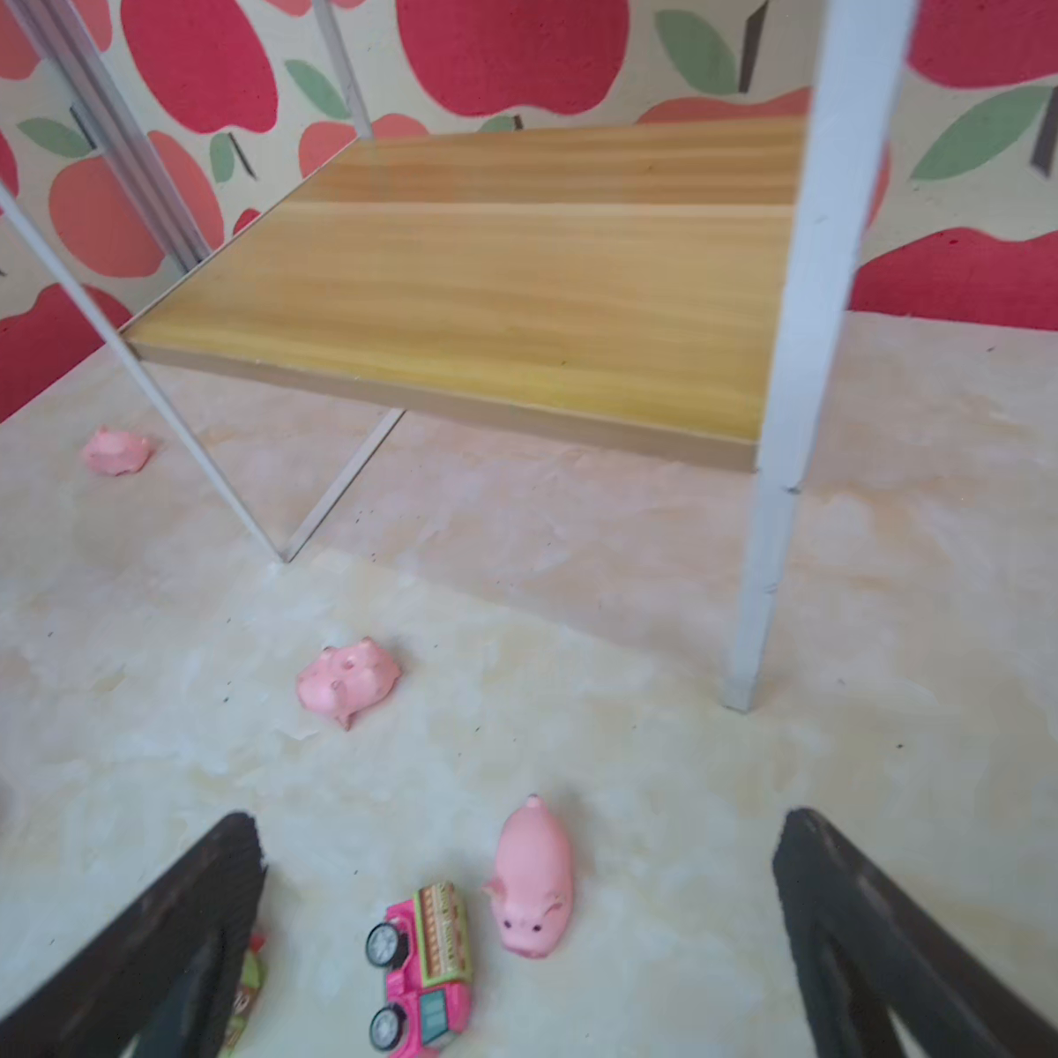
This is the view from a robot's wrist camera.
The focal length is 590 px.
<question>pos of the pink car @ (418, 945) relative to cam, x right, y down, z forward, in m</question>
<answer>(-0.037, 0.153, 0.218)</answer>
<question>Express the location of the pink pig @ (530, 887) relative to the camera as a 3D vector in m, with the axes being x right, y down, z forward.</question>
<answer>(0.005, 0.137, 0.225)</answer>
